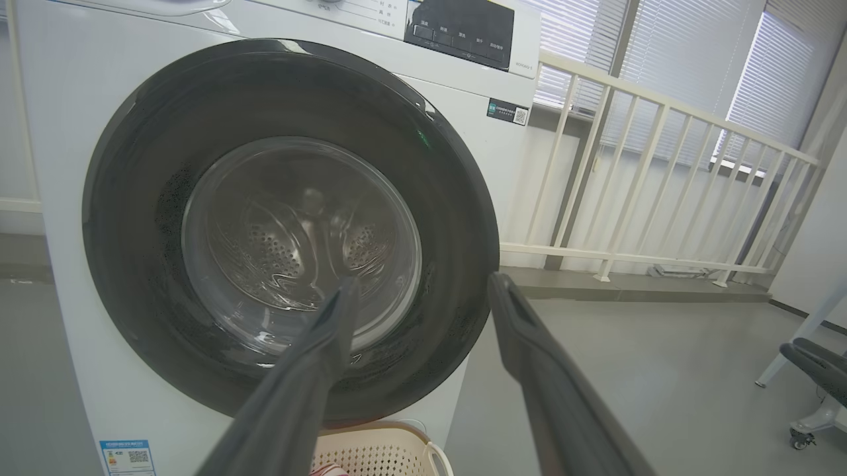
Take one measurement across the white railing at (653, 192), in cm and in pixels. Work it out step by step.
Real size ≈ 93.0 cm
Edge pixels: (631, 261), (683, 103)
Size in the image = √((683 − 631)² + (261 − 103)²) = 166 px
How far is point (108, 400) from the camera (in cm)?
45.3
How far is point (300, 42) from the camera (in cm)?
31.8
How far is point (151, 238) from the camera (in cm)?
38.8
